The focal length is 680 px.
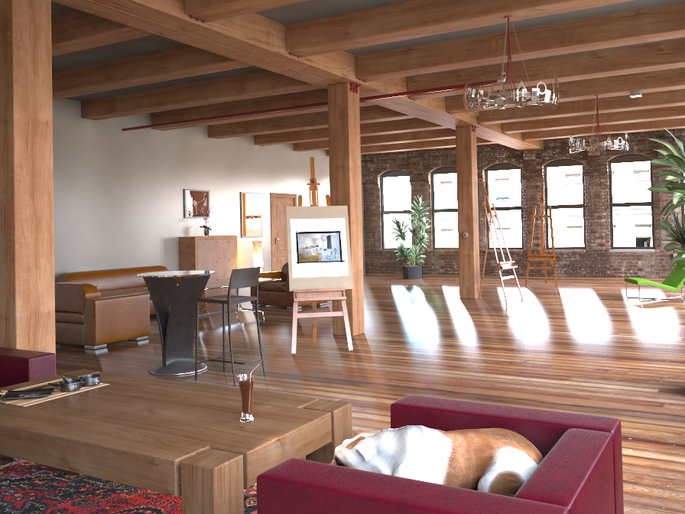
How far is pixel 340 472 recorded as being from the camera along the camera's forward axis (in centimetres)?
204

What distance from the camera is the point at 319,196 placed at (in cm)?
1661

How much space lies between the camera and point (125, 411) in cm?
295

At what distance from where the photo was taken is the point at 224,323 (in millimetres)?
6354

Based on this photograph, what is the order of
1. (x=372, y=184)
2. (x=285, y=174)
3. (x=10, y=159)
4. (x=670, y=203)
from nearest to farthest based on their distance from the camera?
(x=10, y=159) → (x=670, y=203) → (x=285, y=174) → (x=372, y=184)

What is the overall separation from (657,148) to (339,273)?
10.3 meters

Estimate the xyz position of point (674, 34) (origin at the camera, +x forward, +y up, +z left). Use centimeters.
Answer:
(641, 216, -322)

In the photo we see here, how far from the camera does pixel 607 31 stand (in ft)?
21.7

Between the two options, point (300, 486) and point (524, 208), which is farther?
point (524, 208)

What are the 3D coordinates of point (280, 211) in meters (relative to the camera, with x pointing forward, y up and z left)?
(15.26, 1.03, 1.39)

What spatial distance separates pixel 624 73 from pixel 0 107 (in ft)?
22.6

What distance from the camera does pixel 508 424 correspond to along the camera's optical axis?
256 cm

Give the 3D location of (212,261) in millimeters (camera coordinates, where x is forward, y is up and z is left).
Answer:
(12661, -87, 2425)

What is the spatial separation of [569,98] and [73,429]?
28.7 ft

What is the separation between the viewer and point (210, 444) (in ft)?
8.12

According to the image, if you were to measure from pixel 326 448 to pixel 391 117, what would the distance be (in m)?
8.79

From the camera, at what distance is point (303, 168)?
52.5 feet

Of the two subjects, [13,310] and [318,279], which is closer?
[13,310]

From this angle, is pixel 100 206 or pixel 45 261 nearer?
pixel 45 261

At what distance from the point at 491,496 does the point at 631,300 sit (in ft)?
34.4

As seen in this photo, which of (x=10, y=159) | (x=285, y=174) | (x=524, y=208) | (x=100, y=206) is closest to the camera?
(x=10, y=159)

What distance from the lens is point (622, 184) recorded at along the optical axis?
15.4m

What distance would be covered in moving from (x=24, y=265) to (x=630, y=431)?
403 centimetres
